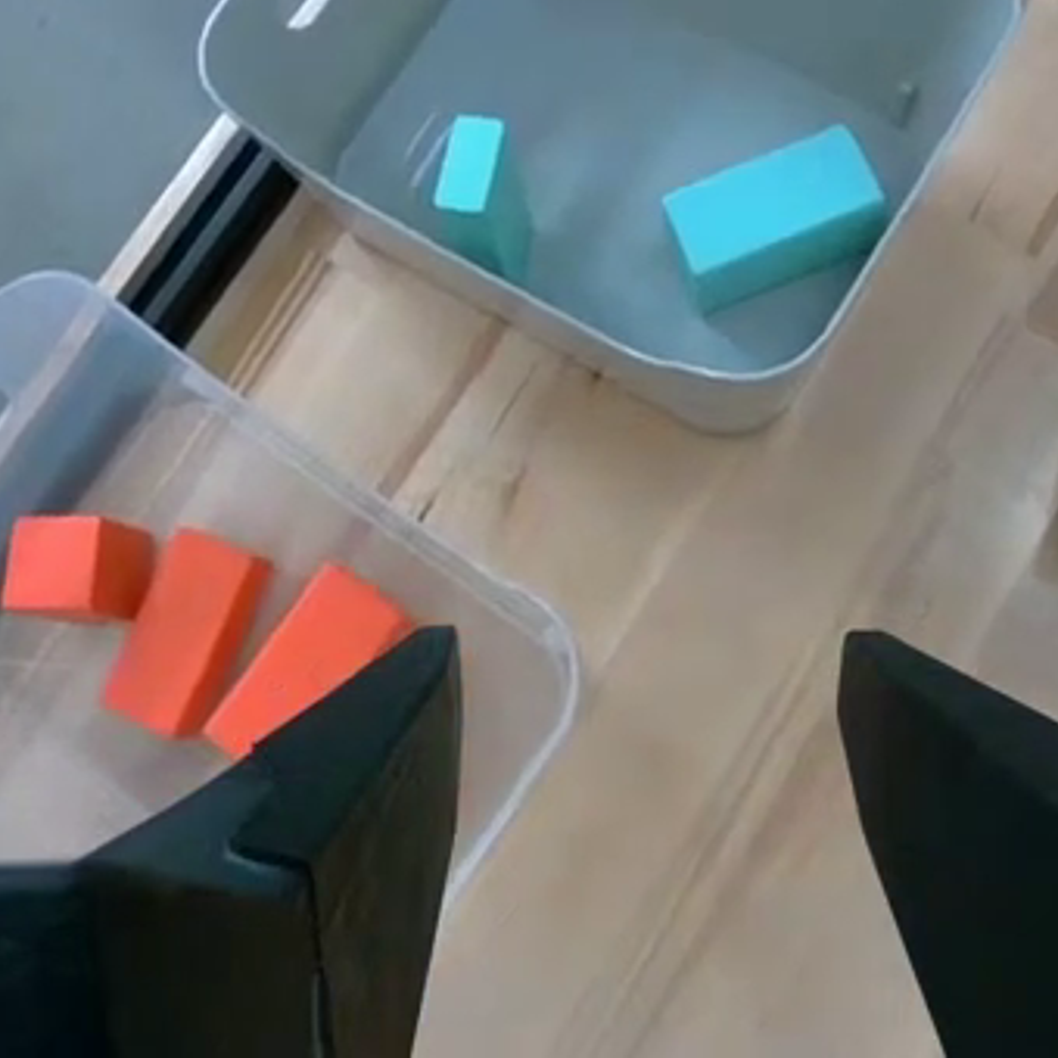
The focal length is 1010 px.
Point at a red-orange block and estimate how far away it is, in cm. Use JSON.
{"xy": [346, 623], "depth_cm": 28.9}
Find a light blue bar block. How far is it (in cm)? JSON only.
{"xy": [477, 191], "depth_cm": 28.5}
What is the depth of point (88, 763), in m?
0.325
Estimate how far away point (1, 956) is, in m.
0.035
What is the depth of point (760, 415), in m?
0.300
